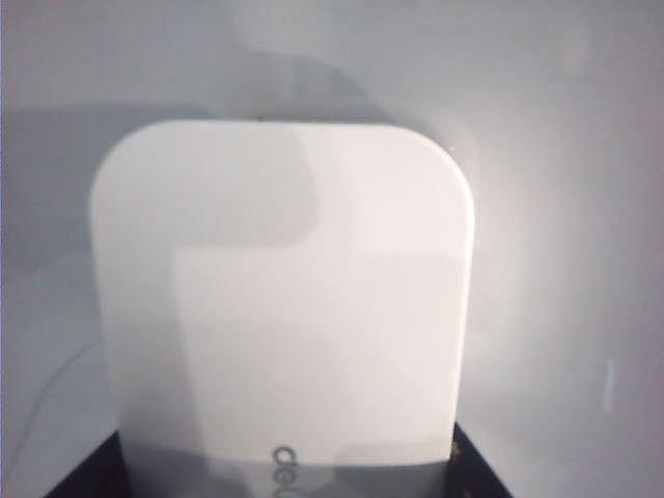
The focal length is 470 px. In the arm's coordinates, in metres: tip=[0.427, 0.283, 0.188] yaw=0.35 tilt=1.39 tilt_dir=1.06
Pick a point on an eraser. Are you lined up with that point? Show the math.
Eraser: pixel (281, 301)
Going straight down, the gripper lands at: (293, 431)
Offset right in the picture ≈ -0.020 m
Offset up in the picture ≈ 0.025 m
Picture right, in the arm's axes = (cos(yaw), sin(yaw)) = (cos(0.35), sin(0.35)) = (0.939, 0.343)
Picture up, in the arm's axes = (-sin(yaw), cos(yaw)) = (-0.343, 0.939)
Move = offset right × picture right + offset up × picture up = -0.020 × (0.939, 0.343) + 0.025 × (-0.343, 0.939) = (-0.027, 0.017) m
New position = tip + move = (0.427, 0.283) + (-0.027, 0.017) = (0.400, 0.300) m
Distance to move = √((-0.027)² + 0.017²) = 0.032 m
Lined up (within 0.02 m)? 0.032 ≥ 0.02, so no
